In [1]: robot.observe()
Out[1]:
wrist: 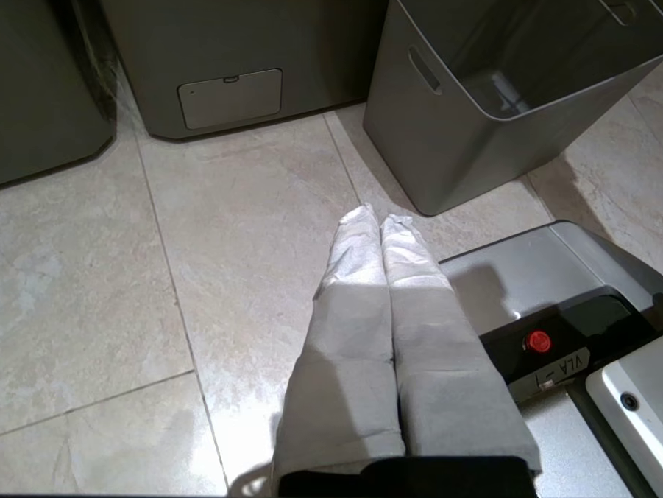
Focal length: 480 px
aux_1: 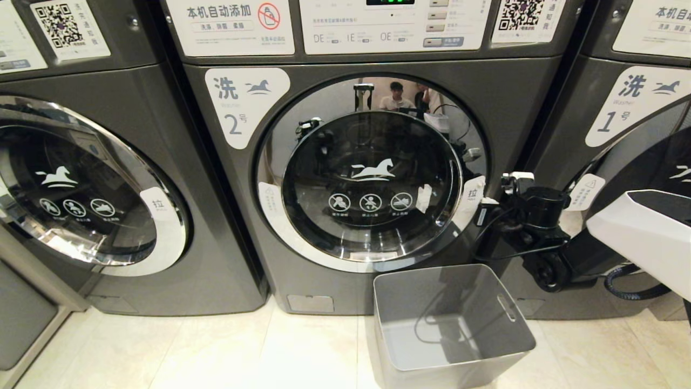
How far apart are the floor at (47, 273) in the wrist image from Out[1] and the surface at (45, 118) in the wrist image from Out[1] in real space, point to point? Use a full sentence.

The floor at (47, 273) in the wrist image from Out[1] and the surface at (45, 118) in the wrist image from Out[1] are 23.4 cm apart.

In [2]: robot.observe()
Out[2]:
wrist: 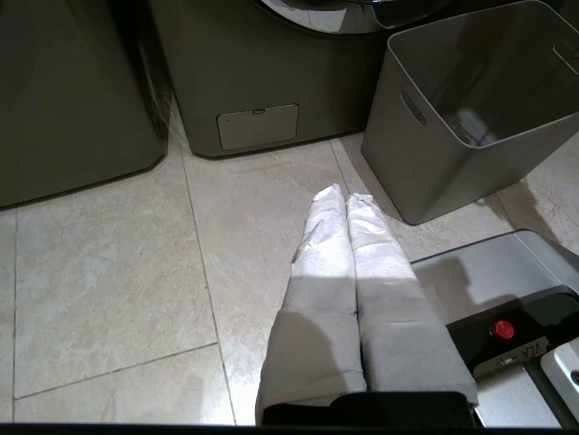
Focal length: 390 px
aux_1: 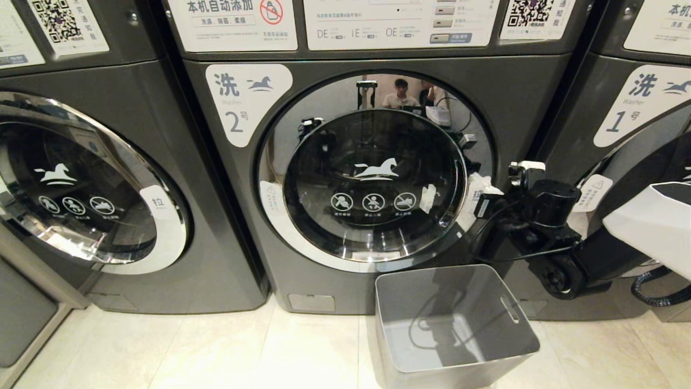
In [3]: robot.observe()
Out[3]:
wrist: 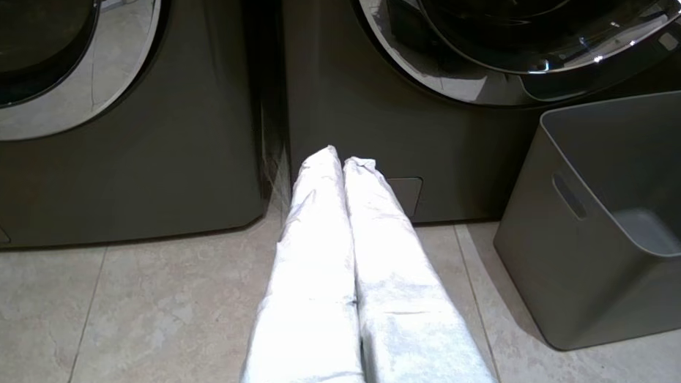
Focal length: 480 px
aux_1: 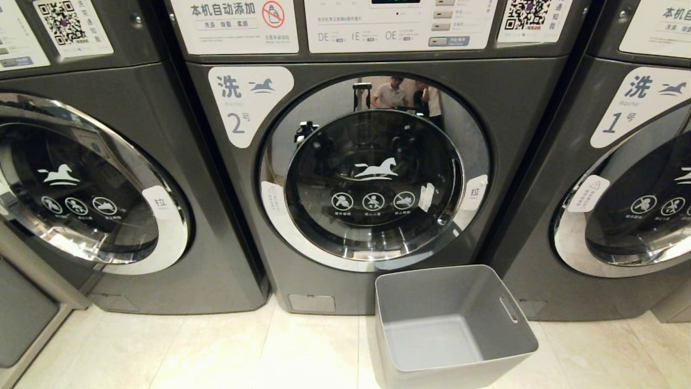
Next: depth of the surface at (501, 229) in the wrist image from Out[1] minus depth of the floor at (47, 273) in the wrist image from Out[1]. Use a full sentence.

Relative to the camera, the surface at (501, 229) in the wrist image from Out[1] is deeper than the floor at (47, 273) in the wrist image from Out[1] by 13.0 cm.

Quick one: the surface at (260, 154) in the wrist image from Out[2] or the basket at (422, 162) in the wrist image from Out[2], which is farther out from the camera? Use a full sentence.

Comparing the surface at (260, 154) in the wrist image from Out[2] and the basket at (422, 162) in the wrist image from Out[2], the more distant object is the surface at (260, 154) in the wrist image from Out[2].

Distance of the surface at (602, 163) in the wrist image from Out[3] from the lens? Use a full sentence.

The surface at (602, 163) in the wrist image from Out[3] is at a depth of 86.2 cm.

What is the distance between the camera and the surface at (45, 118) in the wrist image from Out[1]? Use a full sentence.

The distance between the lens and the surface at (45, 118) in the wrist image from Out[1] is 69.1 cm.

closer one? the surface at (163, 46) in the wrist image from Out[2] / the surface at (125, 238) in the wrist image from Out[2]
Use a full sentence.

The nearer to the camera, of the surface at (163, 46) in the wrist image from Out[2] and the surface at (125, 238) in the wrist image from Out[2], is the surface at (163, 46) in the wrist image from Out[2].

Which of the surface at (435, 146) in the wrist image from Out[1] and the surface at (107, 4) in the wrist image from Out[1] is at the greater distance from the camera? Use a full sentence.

Out of the surface at (435, 146) in the wrist image from Out[1] and the surface at (107, 4) in the wrist image from Out[1], the one further from the camera is the surface at (435, 146) in the wrist image from Out[1].

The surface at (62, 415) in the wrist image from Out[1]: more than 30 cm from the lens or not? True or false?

true

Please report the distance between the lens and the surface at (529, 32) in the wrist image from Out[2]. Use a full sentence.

The camera depth at the surface at (529, 32) in the wrist image from Out[2] is 78.7 cm.

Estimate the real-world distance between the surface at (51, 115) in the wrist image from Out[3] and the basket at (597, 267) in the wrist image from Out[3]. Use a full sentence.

The Euclidean distance from the surface at (51, 115) in the wrist image from Out[3] to the basket at (597, 267) in the wrist image from Out[3] measures 75.0 cm.

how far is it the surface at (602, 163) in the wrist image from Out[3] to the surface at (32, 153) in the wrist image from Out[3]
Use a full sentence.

The surface at (602, 163) in the wrist image from Out[3] and the surface at (32, 153) in the wrist image from Out[3] sit about 93.1 cm from each other.

